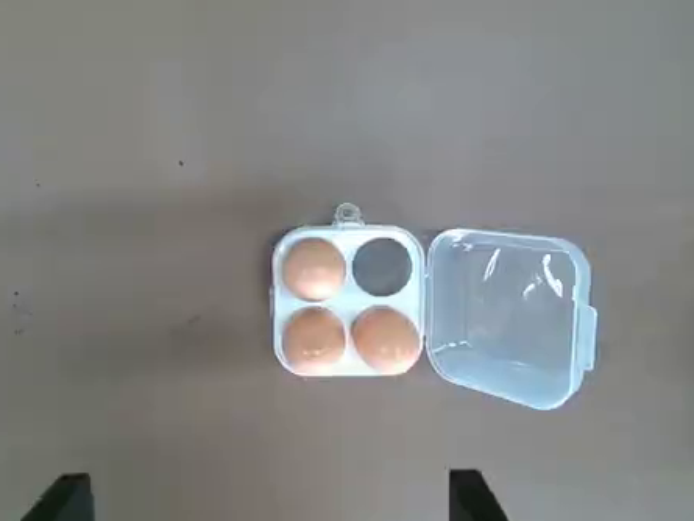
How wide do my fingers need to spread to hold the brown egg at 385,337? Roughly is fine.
Edge to edge, the brown egg at 385,337 spans 47 mm.
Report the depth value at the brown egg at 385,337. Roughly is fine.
From where the picture was taken, the brown egg at 385,337 is about 398 mm away.
